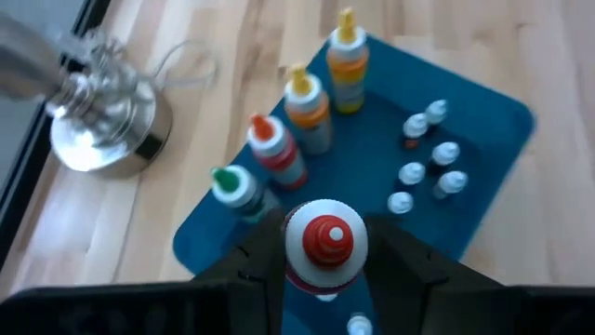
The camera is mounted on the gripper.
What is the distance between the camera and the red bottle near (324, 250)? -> about 0.086 meters
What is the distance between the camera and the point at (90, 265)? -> about 0.320 meters
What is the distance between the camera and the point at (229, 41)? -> about 0.384 meters
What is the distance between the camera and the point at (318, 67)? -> about 0.283 meters
